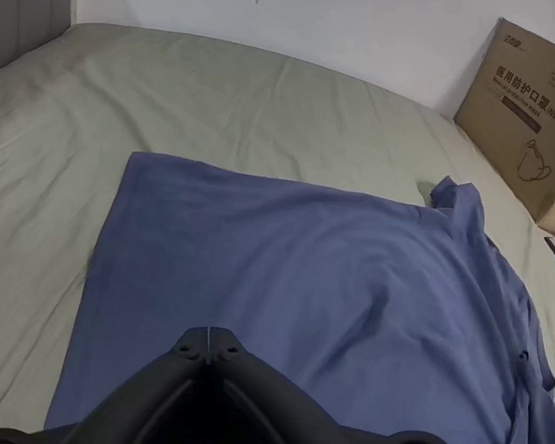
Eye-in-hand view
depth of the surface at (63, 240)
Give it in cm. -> Looks like 23 cm.
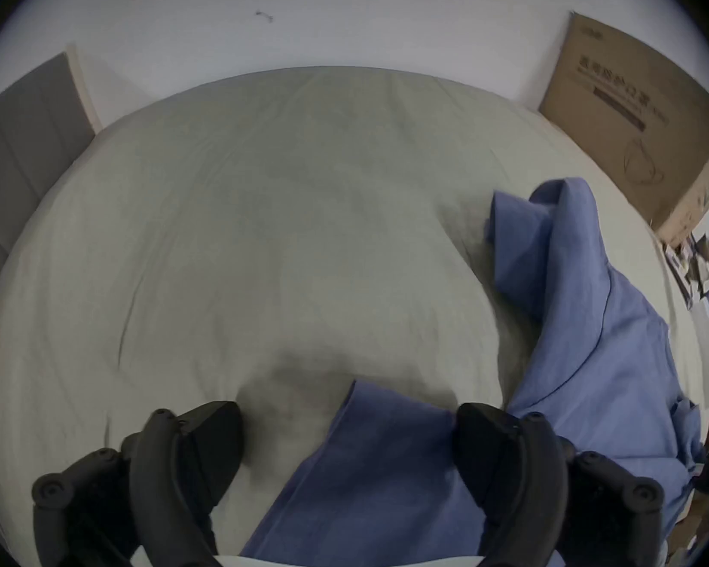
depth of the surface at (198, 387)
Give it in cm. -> Looks like 9 cm.
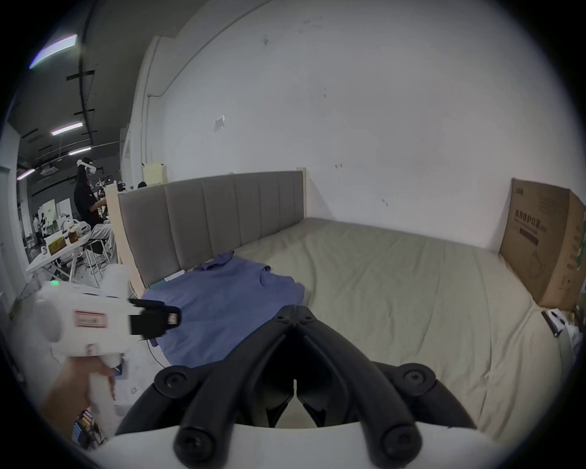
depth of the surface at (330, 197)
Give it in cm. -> Looks like 122 cm.
